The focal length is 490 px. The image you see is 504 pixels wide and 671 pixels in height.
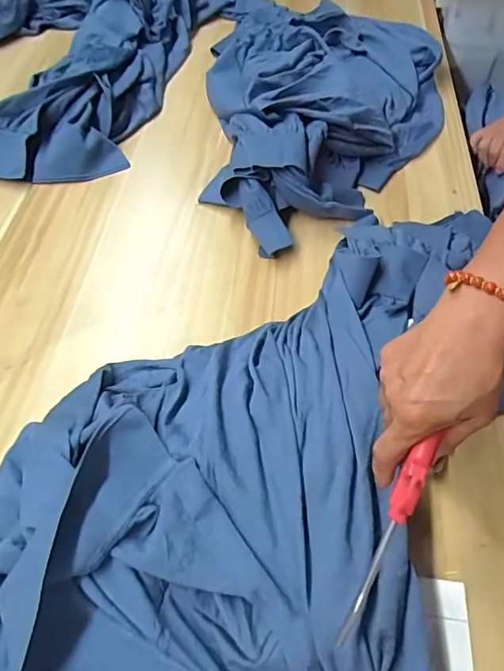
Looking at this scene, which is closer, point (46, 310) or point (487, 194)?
point (46, 310)

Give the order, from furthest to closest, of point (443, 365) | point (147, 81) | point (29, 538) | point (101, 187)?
point (147, 81), point (101, 187), point (29, 538), point (443, 365)

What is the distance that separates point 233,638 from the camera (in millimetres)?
422

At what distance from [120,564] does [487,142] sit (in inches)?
31.77

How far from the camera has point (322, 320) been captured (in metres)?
0.526

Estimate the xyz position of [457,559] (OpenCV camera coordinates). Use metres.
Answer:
(0.191, 0.206, 0.476)

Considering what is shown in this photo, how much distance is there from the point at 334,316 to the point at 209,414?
16.7 centimetres

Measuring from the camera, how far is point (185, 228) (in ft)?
2.283

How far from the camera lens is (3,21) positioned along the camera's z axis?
87.2cm

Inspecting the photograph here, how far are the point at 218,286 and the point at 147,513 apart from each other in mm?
297

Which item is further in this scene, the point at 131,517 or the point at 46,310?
the point at 46,310

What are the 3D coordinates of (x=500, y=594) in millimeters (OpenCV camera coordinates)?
(221, 228, 458)

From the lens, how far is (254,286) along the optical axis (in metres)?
0.633

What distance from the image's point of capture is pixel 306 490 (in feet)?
1.455

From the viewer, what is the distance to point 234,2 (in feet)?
3.230

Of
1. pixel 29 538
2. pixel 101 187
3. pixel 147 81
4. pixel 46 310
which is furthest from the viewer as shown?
pixel 147 81

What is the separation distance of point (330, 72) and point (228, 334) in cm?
47.6

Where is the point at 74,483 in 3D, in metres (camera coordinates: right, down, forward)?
(-0.146, 0.119, 0.418)

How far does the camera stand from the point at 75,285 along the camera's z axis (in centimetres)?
64.1

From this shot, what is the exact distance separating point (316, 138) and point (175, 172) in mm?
233

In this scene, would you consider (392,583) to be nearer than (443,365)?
No

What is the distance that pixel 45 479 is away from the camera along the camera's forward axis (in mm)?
431

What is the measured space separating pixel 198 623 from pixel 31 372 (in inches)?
12.84
